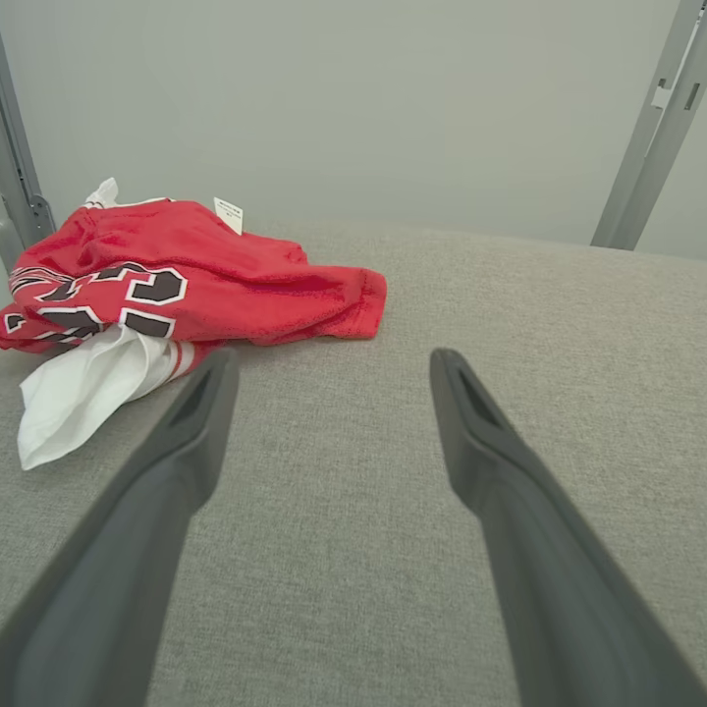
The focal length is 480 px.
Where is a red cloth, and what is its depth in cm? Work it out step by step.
Pixel: (142, 266)
Opposite edges: (11, 273), (386, 286)
Span in the image = √((386 - 11)² + (286 - 273)²) = 375 px
Actual span ≈ 24.6 cm
Distance from the camera = focal length · actual span / span in the image = 480 · 24.6 / 375 = 31.5 cm
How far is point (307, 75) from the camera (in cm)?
69.7
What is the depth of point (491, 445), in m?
0.08
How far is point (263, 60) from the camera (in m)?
0.69
